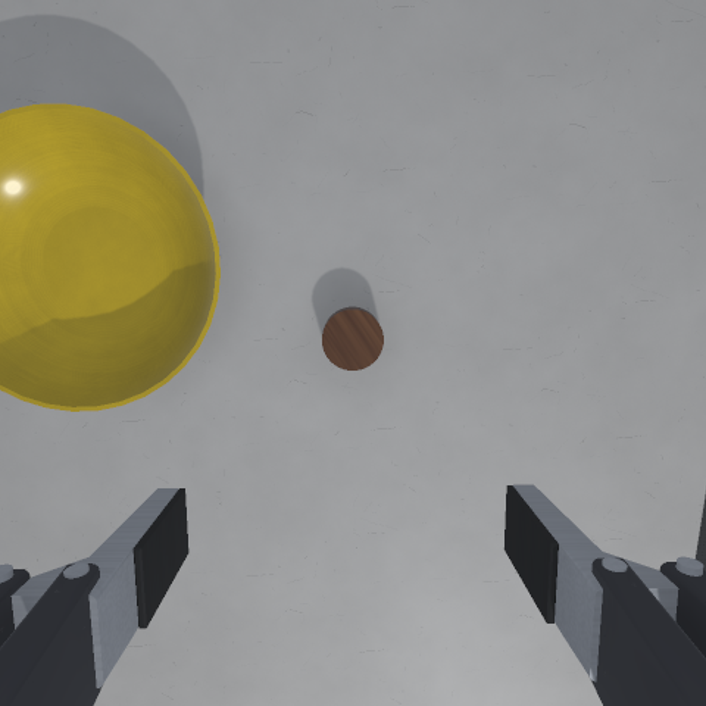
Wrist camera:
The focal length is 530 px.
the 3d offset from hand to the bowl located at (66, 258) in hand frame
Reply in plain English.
Reaching the bowl located at (66, 258) means the fingers travel 19.3 centimeters to the left, 8.1 centimeters up and 23.0 centimeters forward.
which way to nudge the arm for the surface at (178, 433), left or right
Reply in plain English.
With the gripper as reference, the surface at (178, 433) sits to the left.
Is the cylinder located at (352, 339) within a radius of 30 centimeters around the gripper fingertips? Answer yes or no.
Yes
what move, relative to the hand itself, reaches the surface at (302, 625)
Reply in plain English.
Getting the fingertips onto the surface at (302, 625) requires moving 3.5 centimeters to the left, 20.7 centimeters down and 24.0 centimeters forward.
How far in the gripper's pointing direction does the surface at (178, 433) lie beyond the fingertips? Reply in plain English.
Only counting the approach direction, the surface at (178, 433) is forward of the fingertip plane by 23.7 centimeters.
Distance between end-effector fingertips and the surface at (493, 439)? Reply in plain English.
The gap from the gripper tips to the surface at (493, 439) is around 26.8 centimeters.
